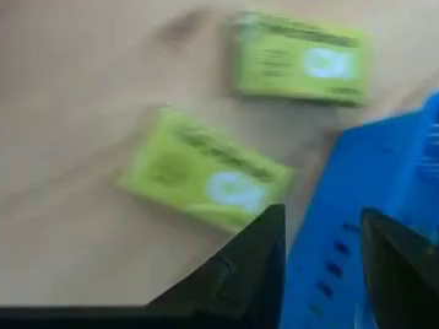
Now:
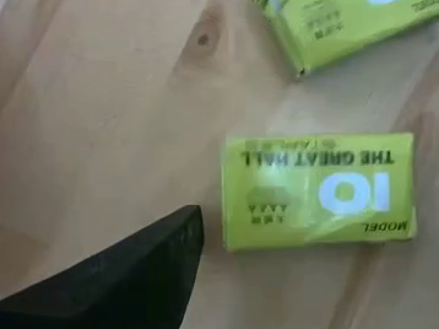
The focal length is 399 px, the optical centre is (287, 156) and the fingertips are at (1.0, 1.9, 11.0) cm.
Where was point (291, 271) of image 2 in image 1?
[161, 226]
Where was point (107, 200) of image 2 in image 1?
[34, 109]
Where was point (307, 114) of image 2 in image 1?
[228, 122]
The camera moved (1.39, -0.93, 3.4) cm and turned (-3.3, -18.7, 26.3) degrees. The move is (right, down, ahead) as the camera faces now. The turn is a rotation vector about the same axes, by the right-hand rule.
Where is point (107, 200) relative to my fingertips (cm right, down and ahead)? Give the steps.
Match in image 1: (34, 109)
Lens distortion: small
Corrected for the turn = (34, 109) rotated by (3.3, 18.7, -26.3) degrees = (186, 169)
Parallax in x = 186 − 107 = 79 px
Pixels from centre = 186 − 287 = -101 px
Depth = (focal length × move right − pixels from centre × move ahead) / parallax = (399 × 1.39 − (-101) × 3.4) / 79 = (554.61 − (-343.4)) / 79 = 898.01 / 79 = 11.4 cm
Right of the camera = (x − centre x) × depth / focal length = (107 − 287) × 11.4 / 399 = -5.1 cm
Down from the camera = (y − centre y) × depth / focal length = (200 − 156) × 11.4 / 399 = 1.3 cm
Offset = (right, down, depth) − fingertips = (-5.1, 1.3, 11.4) − (1.0, 1.9, 11.0) = (-6.1, -0.6, 0.4) cm
Between the fingers? no
